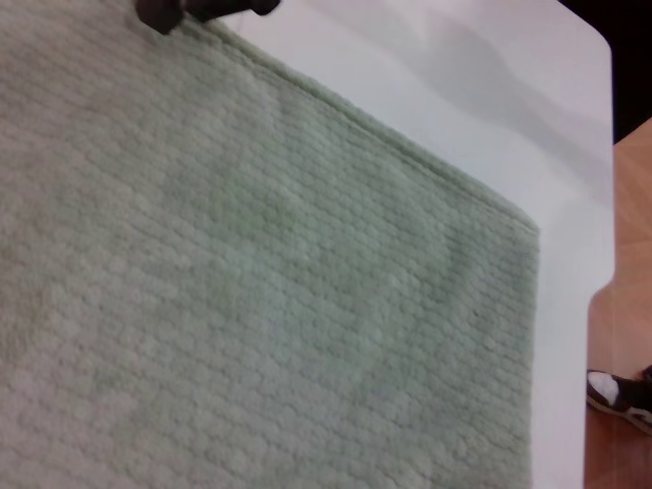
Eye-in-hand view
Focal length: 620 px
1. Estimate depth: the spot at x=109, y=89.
Relative to the camera, the spot at x=109, y=89 sits at a depth of 12.3 inches.
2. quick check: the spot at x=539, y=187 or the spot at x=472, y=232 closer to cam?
Between the spot at x=539, y=187 and the spot at x=472, y=232, the one that comes first in depth is the spot at x=472, y=232.
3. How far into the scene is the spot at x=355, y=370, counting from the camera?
The depth of the spot at x=355, y=370 is 11.3 inches.
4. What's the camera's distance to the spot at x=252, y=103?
Relative to the camera, the spot at x=252, y=103 sits at a depth of 13.9 inches.
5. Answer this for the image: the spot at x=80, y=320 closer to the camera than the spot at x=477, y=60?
yes
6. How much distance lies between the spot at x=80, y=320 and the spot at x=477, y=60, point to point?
A straight line from the spot at x=80, y=320 to the spot at x=477, y=60 would be 16.3 inches long.
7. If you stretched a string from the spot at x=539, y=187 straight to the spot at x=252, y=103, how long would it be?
A straight line from the spot at x=539, y=187 to the spot at x=252, y=103 would be 9.3 inches long.
